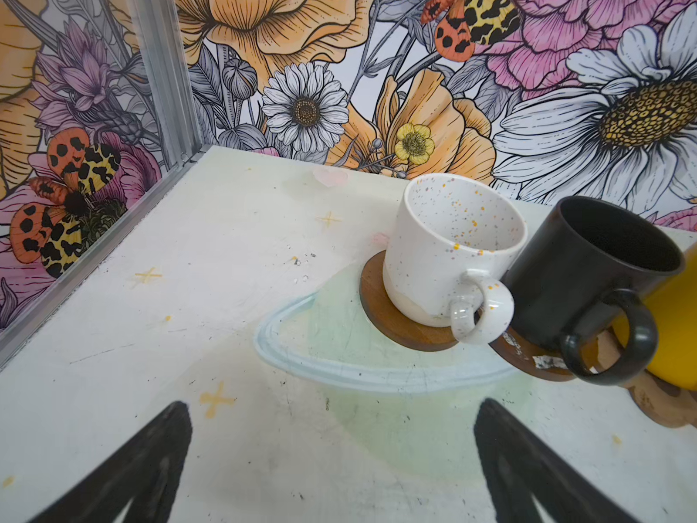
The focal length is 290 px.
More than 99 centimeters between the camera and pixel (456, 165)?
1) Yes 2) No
2
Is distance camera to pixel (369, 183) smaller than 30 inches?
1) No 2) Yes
2
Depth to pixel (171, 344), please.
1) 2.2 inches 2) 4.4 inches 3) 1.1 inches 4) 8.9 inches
4
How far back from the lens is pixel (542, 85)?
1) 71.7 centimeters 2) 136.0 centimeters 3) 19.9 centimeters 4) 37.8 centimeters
4
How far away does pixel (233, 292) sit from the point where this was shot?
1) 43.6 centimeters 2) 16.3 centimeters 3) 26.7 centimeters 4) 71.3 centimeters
3
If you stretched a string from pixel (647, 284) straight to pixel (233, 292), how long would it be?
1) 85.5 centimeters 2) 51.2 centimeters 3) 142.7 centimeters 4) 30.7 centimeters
4
